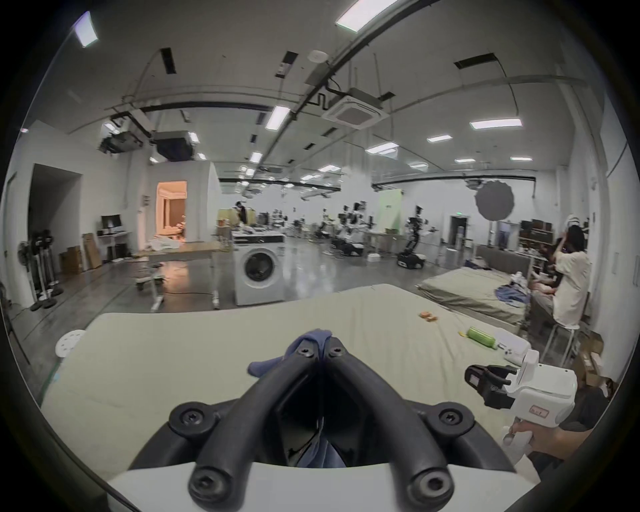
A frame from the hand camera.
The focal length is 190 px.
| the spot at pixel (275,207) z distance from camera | 8.0 metres. |
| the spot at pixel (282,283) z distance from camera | 2.3 metres. |
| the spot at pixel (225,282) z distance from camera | 2.9 metres. |
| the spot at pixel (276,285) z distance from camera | 2.2 metres. |
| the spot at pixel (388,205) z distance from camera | 5.7 metres. |
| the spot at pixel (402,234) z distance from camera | 5.5 metres. |
